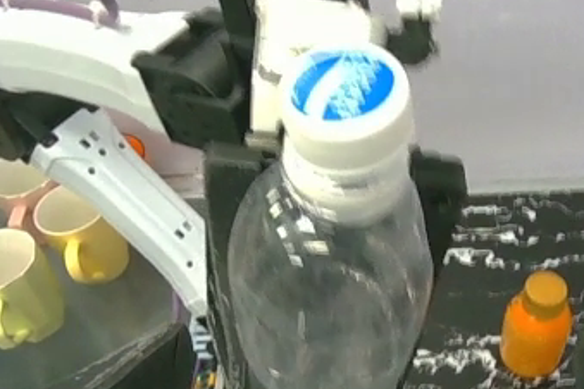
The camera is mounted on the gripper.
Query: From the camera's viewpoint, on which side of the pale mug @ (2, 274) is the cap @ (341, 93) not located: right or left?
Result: Left
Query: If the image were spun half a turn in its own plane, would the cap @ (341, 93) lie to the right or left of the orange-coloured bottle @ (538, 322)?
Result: Right
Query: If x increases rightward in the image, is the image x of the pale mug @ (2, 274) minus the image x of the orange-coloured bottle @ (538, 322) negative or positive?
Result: Negative
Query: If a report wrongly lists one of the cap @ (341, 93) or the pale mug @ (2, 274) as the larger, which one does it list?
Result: The cap
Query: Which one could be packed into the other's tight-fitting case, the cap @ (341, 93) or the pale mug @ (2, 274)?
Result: The cap
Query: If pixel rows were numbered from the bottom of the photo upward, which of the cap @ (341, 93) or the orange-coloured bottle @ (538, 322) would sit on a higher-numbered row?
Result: The cap
